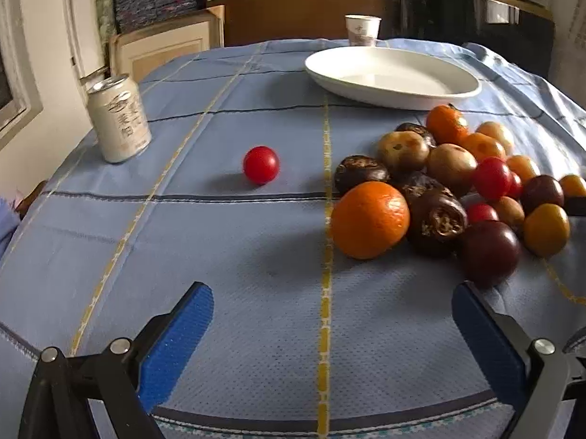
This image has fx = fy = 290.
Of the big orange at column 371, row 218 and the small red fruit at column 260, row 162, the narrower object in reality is the small red fruit.
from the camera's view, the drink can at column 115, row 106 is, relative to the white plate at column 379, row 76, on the left.
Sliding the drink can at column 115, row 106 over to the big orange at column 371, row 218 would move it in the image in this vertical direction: down.
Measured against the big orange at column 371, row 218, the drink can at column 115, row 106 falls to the left in the image.
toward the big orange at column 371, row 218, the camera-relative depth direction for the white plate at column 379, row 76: closer
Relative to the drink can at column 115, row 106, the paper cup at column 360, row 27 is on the right in the image.
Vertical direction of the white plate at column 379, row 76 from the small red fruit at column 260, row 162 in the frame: up
